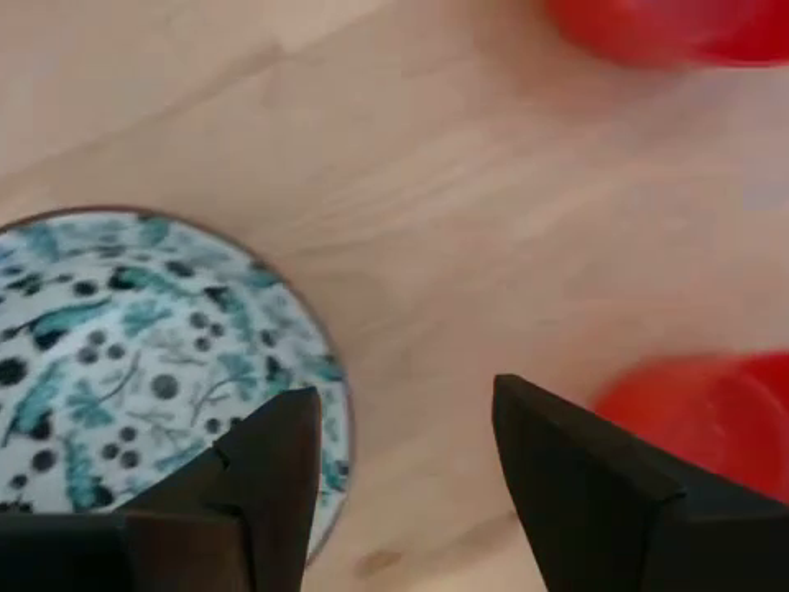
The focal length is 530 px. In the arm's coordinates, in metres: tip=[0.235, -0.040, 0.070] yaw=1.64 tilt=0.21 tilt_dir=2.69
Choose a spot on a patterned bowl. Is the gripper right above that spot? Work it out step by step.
Patterned bowl: pixel (102, 334)
Going straight down, the gripper lands at: (357, 315)
Offset right in the image ≈ -0.090 m
Offset up in the image ≈ -0.005 m
Image right, in the arm's axes = (cos(yaw), sin(yaw)) = (cos(1.64), sin(1.64)) = (-0.069, 0.998)
Image up, in the arm's axes = (-sin(yaw), cos(yaw)) = (-0.998, -0.069)
Move = offset right × image right + offset up × image up = -0.090 × (-0.069, 0.998) + (-0.005) × (-0.998, -0.069) = (0.011, -0.089) m
New position = tip + move = (0.235, -0.040) + (0.011, -0.089) = (0.246, -0.129) m
Distance to move = √(0.011² + (-0.089)²) = 0.090 m
Lined up (within 0.02 m)? 0.090 ≥ 0.02, so no
